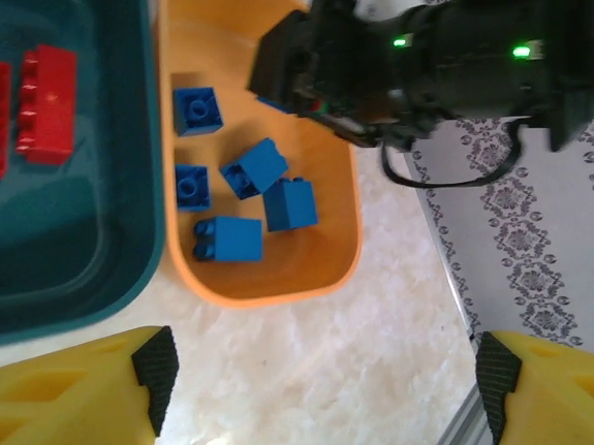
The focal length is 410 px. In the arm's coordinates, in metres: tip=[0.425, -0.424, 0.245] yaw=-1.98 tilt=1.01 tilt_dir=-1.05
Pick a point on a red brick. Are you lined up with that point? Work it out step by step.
Red brick: at (47, 104)
Spot straight below the gripper: (78, 330)
Offset right in the picture ≈ -0.044 m
Offset up in the picture ≈ 0.124 m
Picture right, in the arm's axes = (cos(yaw), sin(yaw)) = (cos(-1.98), sin(-1.98)) = (-0.398, -0.917)
Picture up, in the arm's axes = (-sin(yaw), cos(yaw)) = (0.917, -0.398)
Move = offset right · picture right + offset up · picture up = -0.044 · (-0.398, -0.917) + 0.124 · (0.917, -0.398) = (0.131, -0.009) m
Target = tip + move = (0.425, -0.424) + (0.131, -0.009) = (0.556, -0.433) m
Length of the move = √(0.131² + (-0.009)²) = 0.131 m
Lined up (within 0.02 m)? 0.131 ≥ 0.02, so no
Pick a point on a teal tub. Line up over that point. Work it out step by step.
Teal tub: at (93, 259)
Spot straight below the gripper: (78, 330)
Offset right in the picture ≈ 0.002 m
Offset up in the picture ≈ 0.044 m
Picture right, in the arm's axes = (cos(yaw), sin(yaw)) = (cos(-1.98), sin(-1.98)) = (-0.398, -0.917)
Picture up, in the arm's axes = (-sin(yaw), cos(yaw)) = (0.917, -0.398)
Move = offset right · picture right + offset up · picture up = 0.002 · (-0.398, -0.917) + 0.044 · (0.917, -0.398) = (0.040, -0.019) m
Target = tip + move = (0.425, -0.424) + (0.040, -0.019) = (0.465, -0.443) m
Length of the move = √(0.040² + (-0.019)²) = 0.044 m
Lined up already (within 0.02 m)? 0.044 ≥ 0.02, so no
